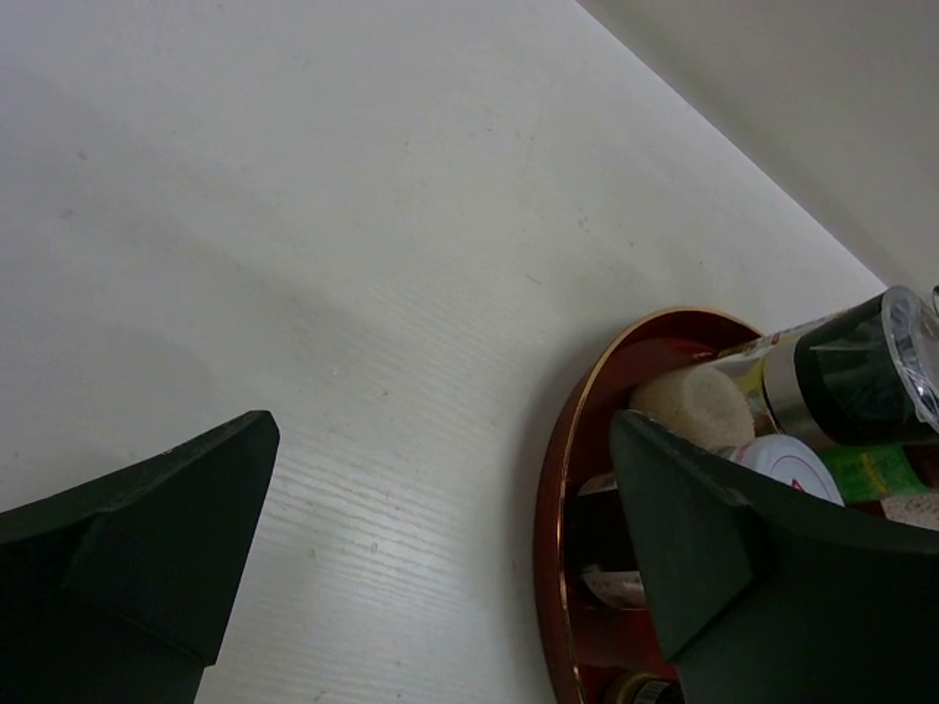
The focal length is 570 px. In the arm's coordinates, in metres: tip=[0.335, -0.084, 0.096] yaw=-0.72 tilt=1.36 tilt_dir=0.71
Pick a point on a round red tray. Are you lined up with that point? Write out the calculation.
Round red tray: at (592, 644)
Spot straight below the gripper: (321, 484)
Error right in the image ~ 0.130 m
Error up in the image ~ -0.055 m
Image right, in the arm's axes = (cos(yaw), sin(yaw)) = (cos(-0.72), sin(-0.72)) = (0.752, -0.659)
Image up, in the arm's axes = (-sin(yaw), cos(yaw)) = (0.659, 0.752)
Move = error right * image right + error up * image up = 0.130 * (0.752, -0.659) + (-0.055) * (0.659, 0.752) = (0.062, -0.127) m
Goal = tip + move = (0.335, -0.084) + (0.062, -0.127) = (0.397, -0.211) m
Distance to move = sqrt(0.062**2 + (-0.127)**2) = 0.141 m
Lined up (within 0.02 m)? 0.141 >= 0.02, so no
